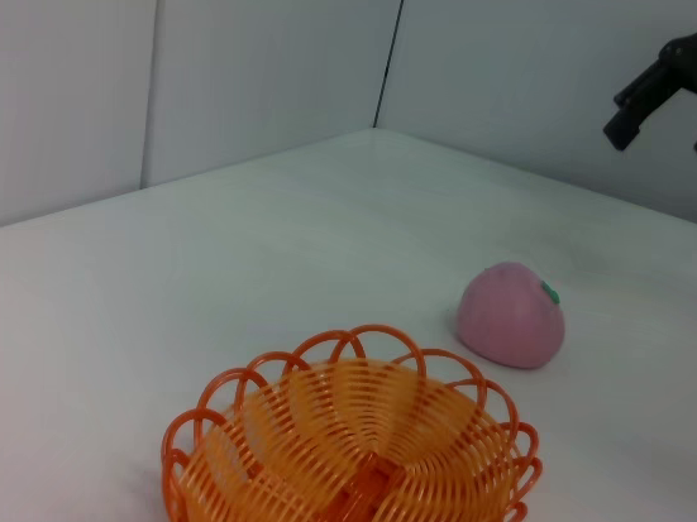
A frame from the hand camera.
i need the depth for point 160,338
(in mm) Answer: 394 mm
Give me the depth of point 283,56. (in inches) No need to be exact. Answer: 26 in
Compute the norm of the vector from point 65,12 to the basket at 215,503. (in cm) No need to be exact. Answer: 32 cm
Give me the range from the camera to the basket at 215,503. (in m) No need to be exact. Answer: 0.27 m
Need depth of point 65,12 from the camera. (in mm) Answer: 457 mm
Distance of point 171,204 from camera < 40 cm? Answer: No
